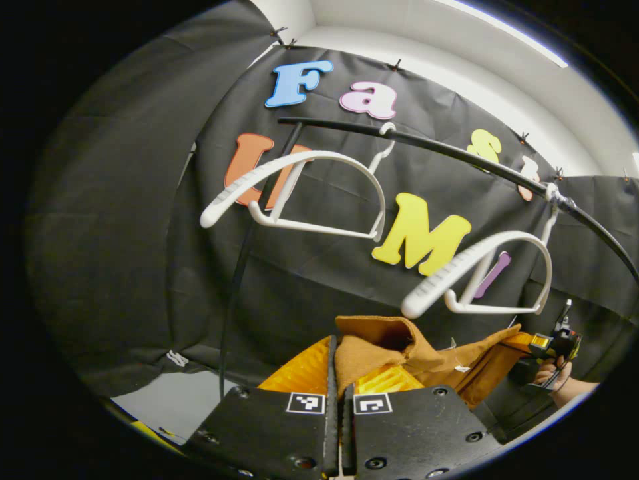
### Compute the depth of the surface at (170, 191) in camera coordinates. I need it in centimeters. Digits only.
57.4

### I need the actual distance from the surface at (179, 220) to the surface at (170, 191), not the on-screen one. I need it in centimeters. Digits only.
13.1

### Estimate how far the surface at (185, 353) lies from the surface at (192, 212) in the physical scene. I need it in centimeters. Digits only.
75.3

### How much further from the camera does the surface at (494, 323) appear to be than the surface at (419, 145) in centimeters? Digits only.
42.6

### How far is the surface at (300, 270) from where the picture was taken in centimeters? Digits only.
66.9

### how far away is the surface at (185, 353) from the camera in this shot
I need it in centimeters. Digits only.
72.0

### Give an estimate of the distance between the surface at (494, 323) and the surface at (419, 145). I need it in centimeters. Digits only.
97.3

